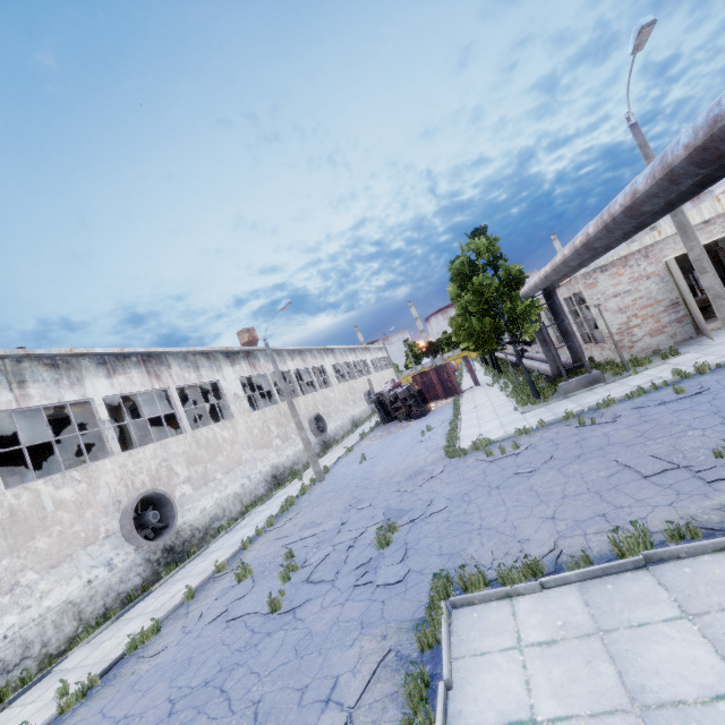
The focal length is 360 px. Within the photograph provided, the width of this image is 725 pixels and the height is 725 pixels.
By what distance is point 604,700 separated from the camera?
3.80 m

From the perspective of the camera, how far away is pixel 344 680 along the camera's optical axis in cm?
553

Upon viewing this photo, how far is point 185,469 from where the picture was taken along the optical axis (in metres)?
18.0

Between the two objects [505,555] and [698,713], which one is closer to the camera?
[698,713]

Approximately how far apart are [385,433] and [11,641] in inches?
861

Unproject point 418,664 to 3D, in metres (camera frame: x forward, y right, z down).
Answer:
(4.82, 0.75, 4.02)

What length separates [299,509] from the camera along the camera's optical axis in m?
16.6

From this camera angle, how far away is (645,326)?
17.9 metres

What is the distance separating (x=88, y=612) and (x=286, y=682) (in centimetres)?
1052

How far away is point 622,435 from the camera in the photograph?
32.9 ft

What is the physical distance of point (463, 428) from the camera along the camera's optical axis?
18.9 metres

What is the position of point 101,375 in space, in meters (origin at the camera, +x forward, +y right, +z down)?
(15.98, -11.51, 0.57)

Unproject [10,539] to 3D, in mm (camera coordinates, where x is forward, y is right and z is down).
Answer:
(11148, -10817, 5452)

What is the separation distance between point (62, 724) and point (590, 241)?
49.2 feet

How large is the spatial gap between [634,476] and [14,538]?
17243mm

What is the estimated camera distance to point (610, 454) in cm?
921

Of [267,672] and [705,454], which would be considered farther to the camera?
[705,454]

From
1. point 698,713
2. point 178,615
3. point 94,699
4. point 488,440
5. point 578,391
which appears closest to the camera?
point 698,713

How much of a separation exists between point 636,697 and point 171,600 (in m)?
13.0

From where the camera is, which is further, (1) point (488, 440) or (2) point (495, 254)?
(2) point (495, 254)

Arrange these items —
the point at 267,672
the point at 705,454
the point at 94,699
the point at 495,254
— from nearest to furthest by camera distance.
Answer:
the point at 267,672 → the point at 705,454 → the point at 94,699 → the point at 495,254

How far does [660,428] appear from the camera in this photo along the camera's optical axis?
9.46m

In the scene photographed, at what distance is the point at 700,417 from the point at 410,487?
27.8ft
